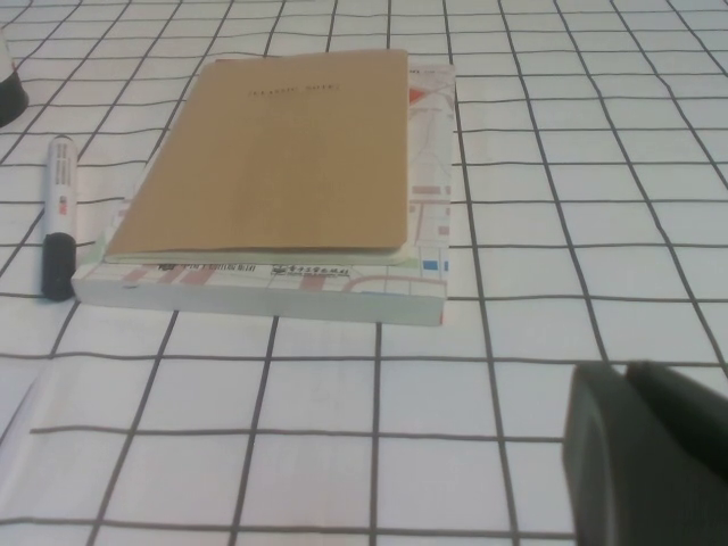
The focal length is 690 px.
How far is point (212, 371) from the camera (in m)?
0.298
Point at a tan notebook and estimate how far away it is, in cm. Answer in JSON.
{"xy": [281, 158], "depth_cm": 37.7}
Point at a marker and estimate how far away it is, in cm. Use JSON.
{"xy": [59, 243], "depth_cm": 35.0}
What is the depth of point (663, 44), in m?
0.534
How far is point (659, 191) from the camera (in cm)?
38.7
